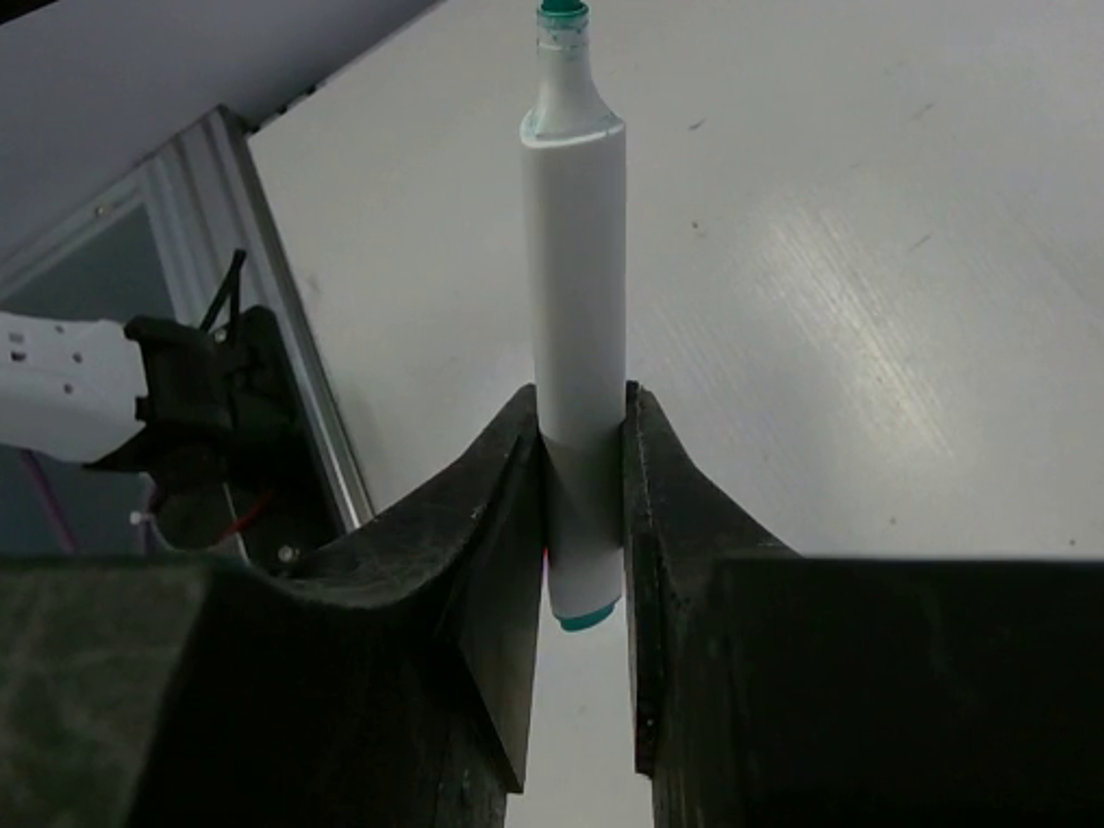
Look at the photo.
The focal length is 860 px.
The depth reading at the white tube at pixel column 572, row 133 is 0.10 meters.
